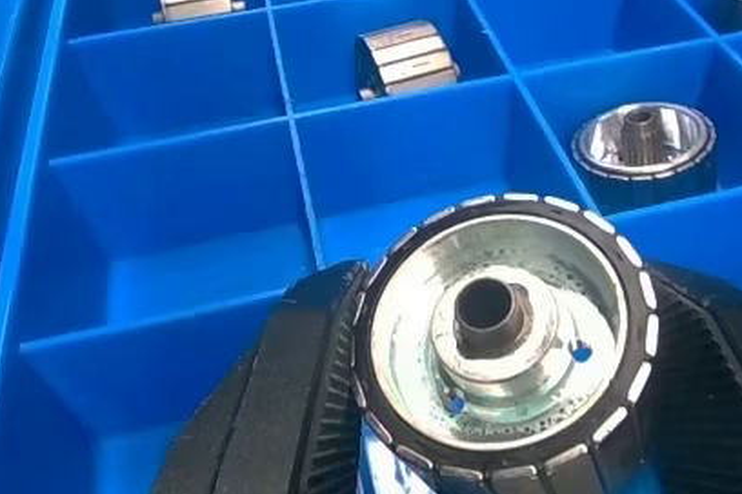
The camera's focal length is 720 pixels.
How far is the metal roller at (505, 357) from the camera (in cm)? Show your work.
True size ~ 3.4 cm
Edges: (356, 336), (652, 378)
Size in the image = sqrt((652 - 356)**2 + (378 - 336)**2) = 299 px
Depth = focal length * true size / size in the image = 720 * 3.4 / 299 = 8.2 cm
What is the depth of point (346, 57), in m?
0.212
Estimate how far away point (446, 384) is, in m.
0.083
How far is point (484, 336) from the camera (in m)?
0.079
